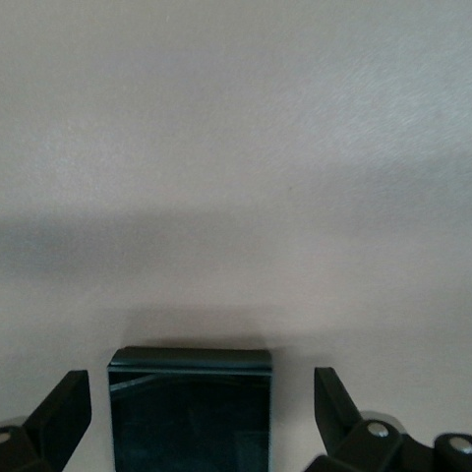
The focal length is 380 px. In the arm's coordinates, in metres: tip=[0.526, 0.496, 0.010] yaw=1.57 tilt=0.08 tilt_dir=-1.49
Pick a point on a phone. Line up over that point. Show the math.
Phone: at (191, 407)
Where the gripper would land: (202, 376)
Error right in the image ≈ -0.005 m
Error up in the image ≈ -0.012 m
Image right, in the arm's axes = (cos(yaw), sin(yaw)) = (cos(1.57), sin(1.57)) = (0.001, 1.000)
Image up, in the arm's axes = (-sin(yaw), cos(yaw)) = (-1.000, 0.001)
Move = error right * image right + error up * image up = -0.005 * (0.001, 1.000) + (-0.012) * (-1.000, 0.001) = (0.012, -0.005) m
Goal = tip + move = (0.526, 0.496) + (0.012, -0.005) = (0.538, 0.491) m
Length of the move = sqrt(0.012^2 + (-0.005)^2) = 0.013 m
Lined up before the move (within 0.02 m)? 0.013 < 0.02, so yes
